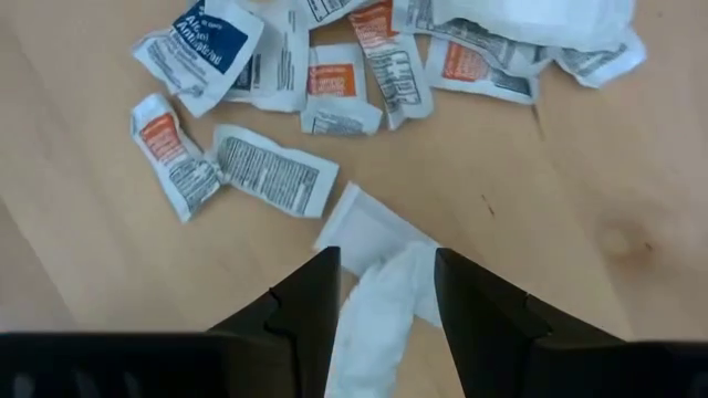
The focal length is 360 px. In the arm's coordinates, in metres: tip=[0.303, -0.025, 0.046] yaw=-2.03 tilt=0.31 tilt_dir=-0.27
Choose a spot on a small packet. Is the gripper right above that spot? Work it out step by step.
Small packet: pixel (458, 70)
Where the gripper would land: (387, 240)
Error right in the picture ≈ 0.030 m
Error up in the picture ≈ 0.074 m
Picture right, in the arm's axes = (cos(yaw), sin(yaw)) = (cos(-2.03), sin(-2.03)) = (-0.443, -0.896)
Picture up, in the arm's axes = (-sin(yaw), cos(yaw)) = (0.896, -0.443)
Move = error right × picture right + error up × picture up = 0.030 × (-0.443, -0.896) + 0.074 × (0.896, -0.443) = (0.053, -0.060) m
Goal = tip + move = (0.303, -0.025) + (0.053, -0.060) = (0.356, -0.085) m
Distance to move = √(0.053² + (-0.060)²) = 0.080 m
Lined up (within 0.02 m)? 0.080 ≥ 0.02, so no
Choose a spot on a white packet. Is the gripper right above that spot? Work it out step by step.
White packet: pixel (185, 171)
Where the gripper would land: (387, 240)
Error right in the picture ≈ -0.090 m
Error up in the picture ≈ 0.033 m
Picture right, in the arm's axes = (cos(yaw), sin(yaw)) = (cos(-2.03), sin(-2.03)) = (-0.443, -0.896)
Picture up, in the arm's axes = (-sin(yaw), cos(yaw)) = (0.896, -0.443)
Move = error right × picture right + error up × picture up = -0.090 × (-0.443, -0.896) + 0.033 × (0.896, -0.443) = (0.069, 0.066) m
Goal = tip + move = (0.303, -0.025) + (0.069, 0.066) = (0.372, 0.041) m
Distance to move = √(0.069² + 0.066²) = 0.095 m
Lined up (within 0.02 m)? 0.095 ≥ 0.02, so no
